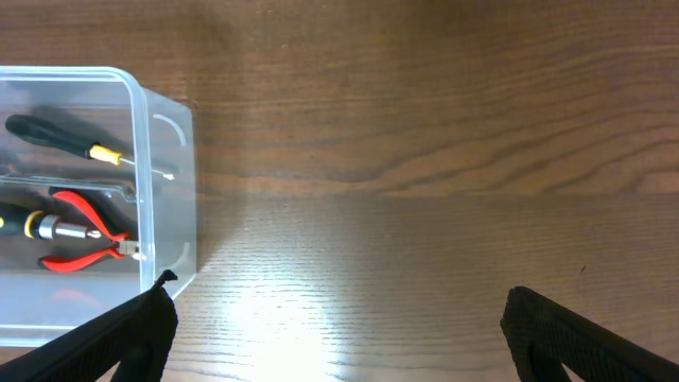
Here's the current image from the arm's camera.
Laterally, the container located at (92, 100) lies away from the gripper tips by 22.6 cm to the left.
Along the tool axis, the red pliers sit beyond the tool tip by 19.1 cm.
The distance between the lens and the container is 31.4 cm.
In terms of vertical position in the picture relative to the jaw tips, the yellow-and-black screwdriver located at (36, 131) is further up.
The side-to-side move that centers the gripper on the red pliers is 19.8 cm to the left.
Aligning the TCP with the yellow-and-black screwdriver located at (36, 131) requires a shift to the left.
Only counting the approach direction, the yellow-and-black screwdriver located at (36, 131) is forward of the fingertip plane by 23.3 cm.
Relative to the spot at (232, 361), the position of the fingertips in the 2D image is higher.
